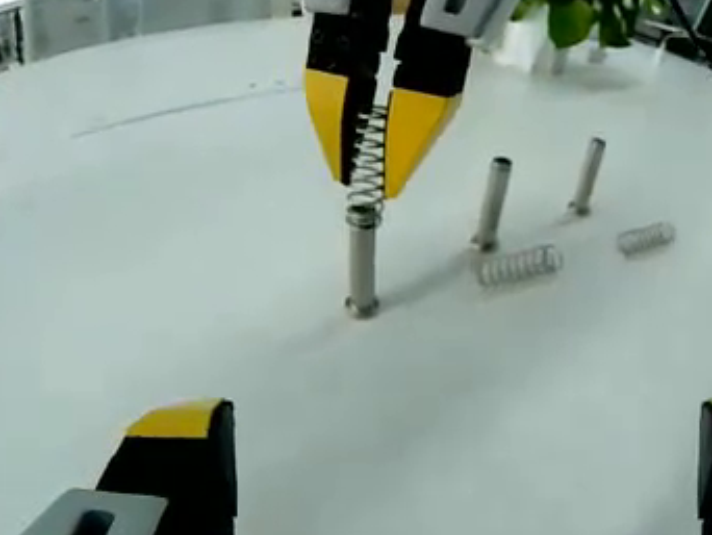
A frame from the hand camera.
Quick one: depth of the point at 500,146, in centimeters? Looks like 38.0 cm.
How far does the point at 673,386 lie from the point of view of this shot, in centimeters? Depth: 16.8 cm.
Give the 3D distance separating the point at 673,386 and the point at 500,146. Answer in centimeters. 27.6 cm
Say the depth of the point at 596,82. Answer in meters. Maybe 0.643 m.
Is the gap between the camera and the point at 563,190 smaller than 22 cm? no
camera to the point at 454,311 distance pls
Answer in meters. Estimated at 0.218 m.
